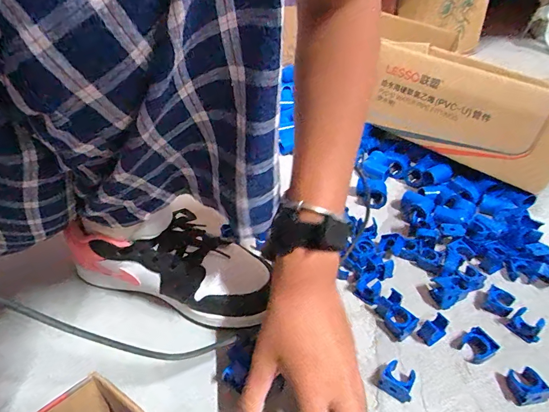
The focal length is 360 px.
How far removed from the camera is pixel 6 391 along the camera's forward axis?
340 millimetres

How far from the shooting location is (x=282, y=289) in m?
0.270

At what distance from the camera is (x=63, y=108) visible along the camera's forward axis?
0.550ft

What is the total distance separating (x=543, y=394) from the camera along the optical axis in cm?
31.1

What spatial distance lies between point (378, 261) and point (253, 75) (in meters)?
0.304

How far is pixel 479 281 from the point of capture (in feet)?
1.340

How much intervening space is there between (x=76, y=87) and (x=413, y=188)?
499 mm

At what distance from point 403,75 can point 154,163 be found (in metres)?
0.438

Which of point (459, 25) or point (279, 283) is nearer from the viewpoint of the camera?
point (279, 283)

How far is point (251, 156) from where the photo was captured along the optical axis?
23.0 centimetres

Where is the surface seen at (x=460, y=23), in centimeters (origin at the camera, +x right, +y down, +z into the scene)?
(57.9, -57.0, 111.7)

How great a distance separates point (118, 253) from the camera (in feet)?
1.161

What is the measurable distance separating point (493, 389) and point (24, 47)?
420 millimetres

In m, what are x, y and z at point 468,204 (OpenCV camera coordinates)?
(0.265, -0.002, 0.488)

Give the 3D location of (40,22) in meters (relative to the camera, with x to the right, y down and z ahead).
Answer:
(-0.087, -0.068, 0.135)

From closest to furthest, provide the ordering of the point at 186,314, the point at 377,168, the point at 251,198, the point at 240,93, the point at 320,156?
the point at 240,93, the point at 251,198, the point at 320,156, the point at 186,314, the point at 377,168

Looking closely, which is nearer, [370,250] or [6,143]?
[6,143]

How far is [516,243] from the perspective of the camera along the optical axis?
1.430 ft

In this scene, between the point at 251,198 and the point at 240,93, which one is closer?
the point at 240,93

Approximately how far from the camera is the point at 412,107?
55.1 cm

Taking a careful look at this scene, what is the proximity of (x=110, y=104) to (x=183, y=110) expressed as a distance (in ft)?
0.162

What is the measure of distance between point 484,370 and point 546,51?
1202 mm

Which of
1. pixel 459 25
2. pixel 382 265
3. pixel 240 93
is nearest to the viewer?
pixel 240 93
